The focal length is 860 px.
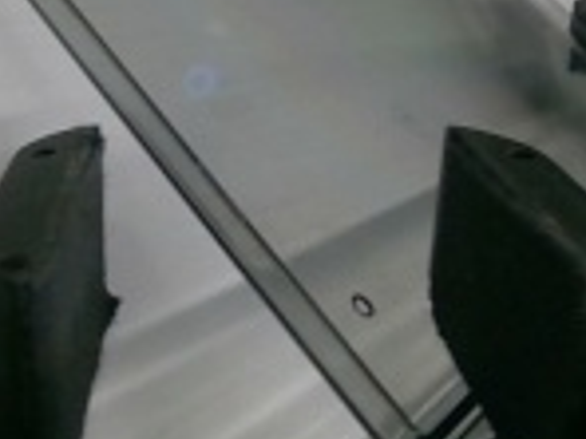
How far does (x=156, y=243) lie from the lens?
0.430 feet

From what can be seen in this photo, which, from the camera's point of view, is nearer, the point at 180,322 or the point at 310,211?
the point at 180,322

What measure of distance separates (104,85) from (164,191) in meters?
0.05

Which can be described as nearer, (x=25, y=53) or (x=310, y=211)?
(x=25, y=53)

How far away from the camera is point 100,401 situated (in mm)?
114

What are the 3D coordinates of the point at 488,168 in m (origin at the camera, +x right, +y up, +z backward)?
(0.019, 0.005, -0.088)

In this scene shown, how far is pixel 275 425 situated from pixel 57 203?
0.07m

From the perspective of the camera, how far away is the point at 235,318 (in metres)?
0.14

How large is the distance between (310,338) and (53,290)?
0.03 meters

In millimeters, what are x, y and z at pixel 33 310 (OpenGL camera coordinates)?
(-20, -7, -65)

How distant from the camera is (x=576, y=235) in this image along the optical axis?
0.243ft

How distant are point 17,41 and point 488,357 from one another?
8.1cm

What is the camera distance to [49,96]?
12.5 centimetres

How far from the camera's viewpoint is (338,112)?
0.18m

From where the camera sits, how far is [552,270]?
0.242ft

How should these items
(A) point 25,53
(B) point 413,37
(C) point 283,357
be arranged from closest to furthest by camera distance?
1. (A) point 25,53
2. (C) point 283,357
3. (B) point 413,37

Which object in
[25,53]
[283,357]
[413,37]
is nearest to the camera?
[25,53]

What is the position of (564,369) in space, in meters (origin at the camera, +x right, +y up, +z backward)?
(0.021, -0.012, -0.073)

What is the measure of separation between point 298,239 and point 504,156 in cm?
6.8

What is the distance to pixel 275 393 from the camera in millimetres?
140

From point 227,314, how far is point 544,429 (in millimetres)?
70

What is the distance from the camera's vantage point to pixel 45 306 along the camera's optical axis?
0.07m
